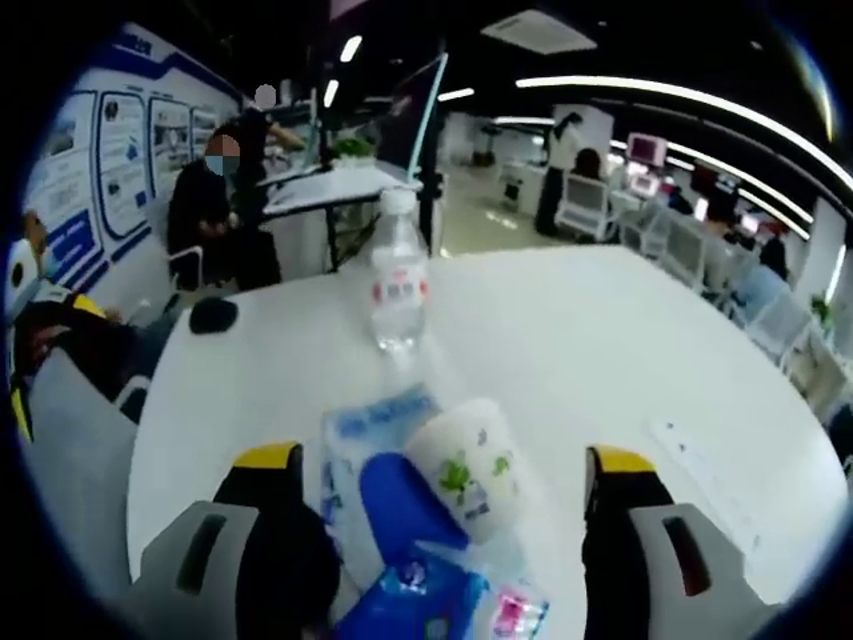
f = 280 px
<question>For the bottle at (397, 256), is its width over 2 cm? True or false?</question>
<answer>true</answer>
